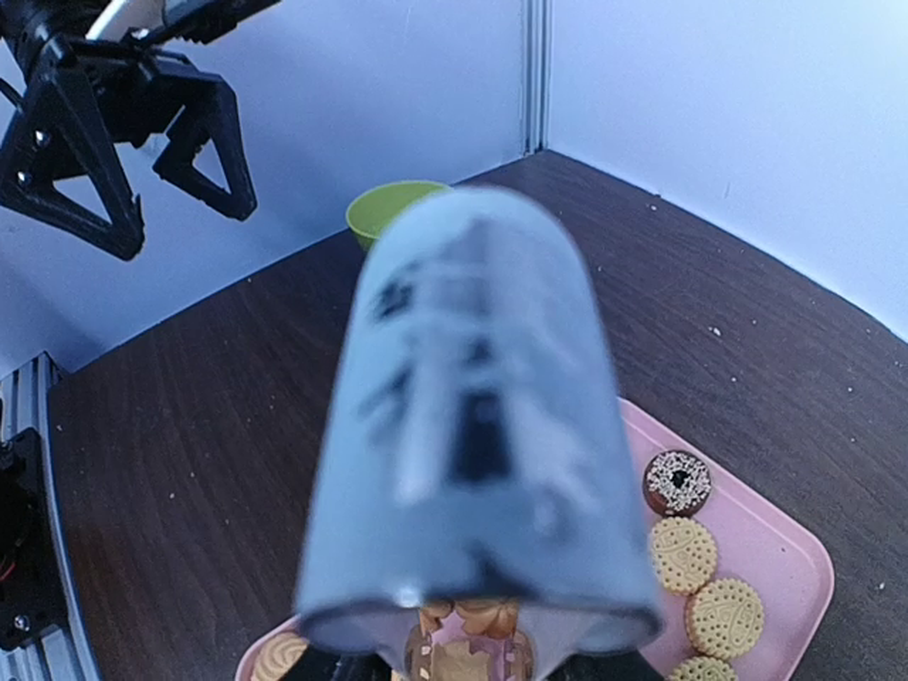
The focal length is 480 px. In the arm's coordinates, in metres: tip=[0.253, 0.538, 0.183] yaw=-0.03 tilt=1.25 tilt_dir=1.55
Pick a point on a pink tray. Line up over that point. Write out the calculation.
Pink tray: pixel (768, 549)
Spot straight below the gripper: below the image
Error right in the image ≈ 0.181 m
Error up in the image ≈ 0.055 m
Image right, in the arm's axes = (cos(yaw), sin(yaw)) = (cos(-0.03), sin(-0.03)) = (1.000, -0.030)
Image up, in the arm's axes = (-sin(yaw), cos(yaw)) = (0.030, 1.000)
Move = error right * image right + error up * image up = 0.181 * (1.000, -0.030) + 0.055 * (0.030, 1.000) = (0.183, 0.050) m
New position = tip + move = (0.253, 0.538) + (0.183, 0.050) = (0.436, 0.588) m
Length of the move = sqrt(0.183^2 + 0.050^2) = 0.190 m
Already lined up (within 0.02 m)? 0.190 >= 0.02, so no
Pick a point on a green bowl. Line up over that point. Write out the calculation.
Green bowl: pixel (373, 212)
Spot straight below the gripper: below the image
Error right in the image ≈ -0.095 m
Error up in the image ≈ 0.402 m
Image right, in the arm's axes = (cos(yaw), sin(yaw)) = (cos(-0.03), sin(-0.03)) = (1.000, -0.030)
Image up, in the arm's axes = (-sin(yaw), cos(yaw)) = (0.030, 1.000)
Move = error right * image right + error up * image up = -0.095 * (1.000, -0.030) + 0.402 * (0.030, 1.000) = (-0.083, 0.405) m
New position = tip + move = (0.253, 0.538) + (-0.083, 0.405) = (0.170, 0.943) m
Length of the move = sqrt((-0.083)^2 + 0.405^2) = 0.413 m
Already lined up (within 0.02 m)? 0.413 >= 0.02, so no
